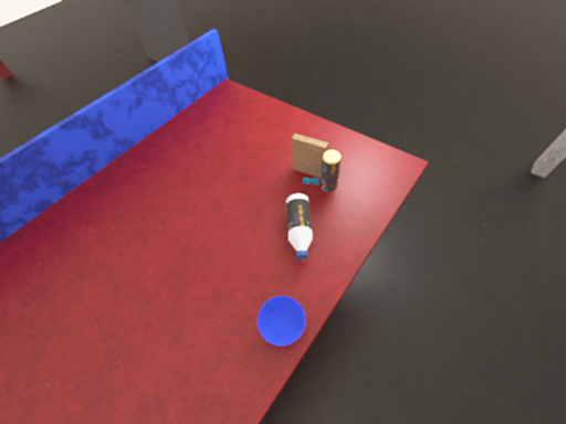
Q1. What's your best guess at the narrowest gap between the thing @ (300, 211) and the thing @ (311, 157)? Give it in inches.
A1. 4.6

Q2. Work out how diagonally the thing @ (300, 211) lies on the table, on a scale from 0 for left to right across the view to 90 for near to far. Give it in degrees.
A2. 88

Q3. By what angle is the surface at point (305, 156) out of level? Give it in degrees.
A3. 90

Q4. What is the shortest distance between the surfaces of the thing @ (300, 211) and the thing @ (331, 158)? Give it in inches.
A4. 2.9

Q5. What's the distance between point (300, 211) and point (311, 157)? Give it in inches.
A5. 7.5

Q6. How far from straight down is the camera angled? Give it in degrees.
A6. 34

